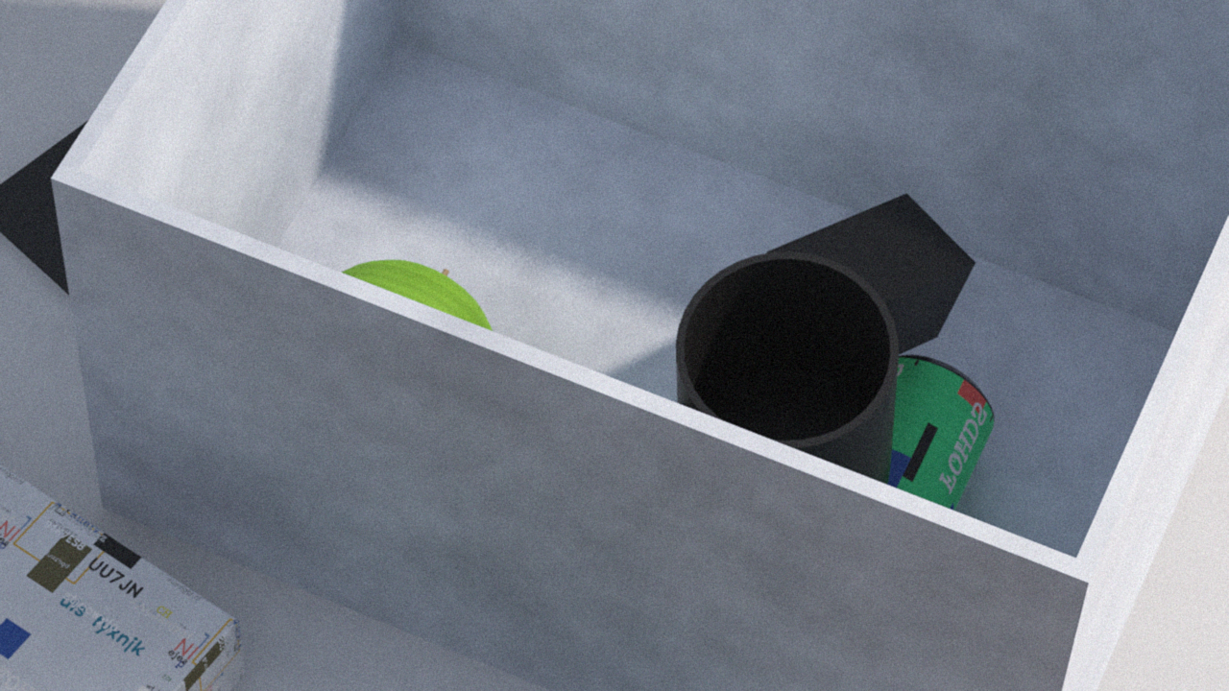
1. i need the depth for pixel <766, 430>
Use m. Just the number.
1.50
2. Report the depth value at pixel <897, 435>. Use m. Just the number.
1.52
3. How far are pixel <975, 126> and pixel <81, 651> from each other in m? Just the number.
0.40
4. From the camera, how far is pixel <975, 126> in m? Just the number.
1.57
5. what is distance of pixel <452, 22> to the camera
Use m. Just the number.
1.66
